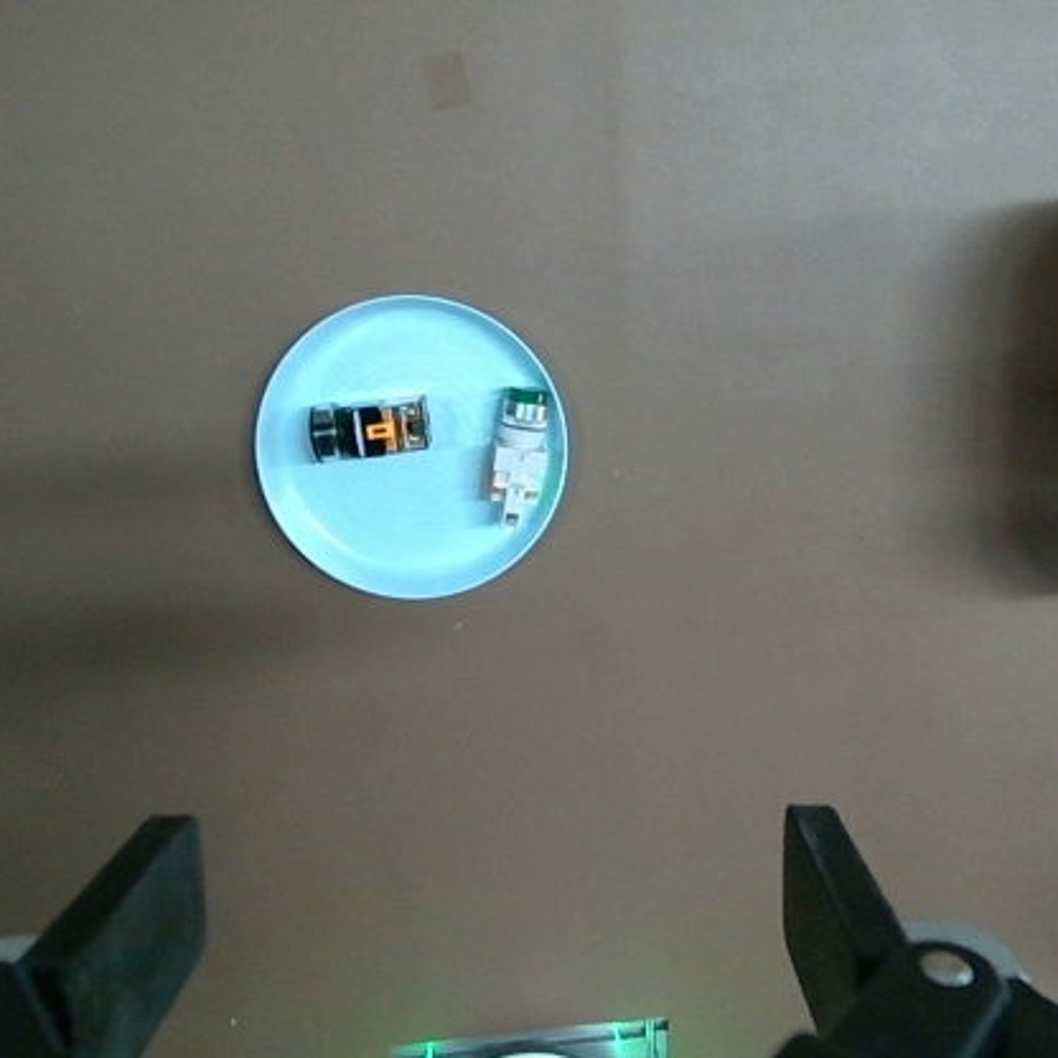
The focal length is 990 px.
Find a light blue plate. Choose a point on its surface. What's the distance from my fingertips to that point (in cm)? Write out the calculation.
Where the fingertips would meet: at (500, 831), depth ~ 16.4 cm
Light blue plate: at (405, 525), depth ~ 61.3 cm
Ahead = object depth - fingertip depth = 61.3 - 16.4 = 44.9 cm
Right of the fingertips ~ -8.7 cm
Down from the fingertips ~ -2.1 cm
Distance = sqrt(ahead**2 + right**2 + down**2) = sqrt(44.9**2 + (-8.7)**2 + (-2.1)**2) = 45.8 cm
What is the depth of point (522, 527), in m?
0.61
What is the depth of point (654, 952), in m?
0.69
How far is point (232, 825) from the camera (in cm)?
64.7
